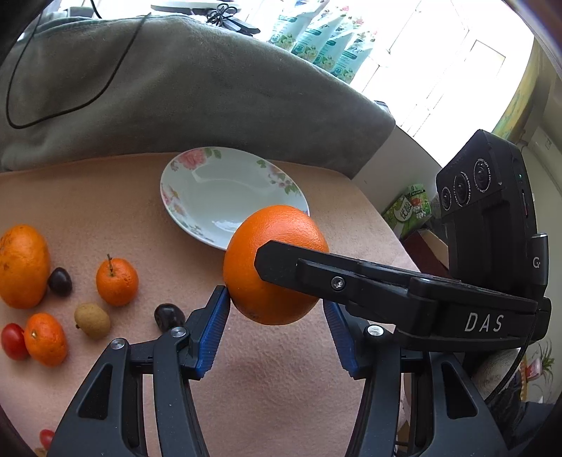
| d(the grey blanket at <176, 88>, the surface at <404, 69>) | 1706 mm |
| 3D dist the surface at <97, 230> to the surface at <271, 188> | 222 mm |
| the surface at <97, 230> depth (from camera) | 158 mm |
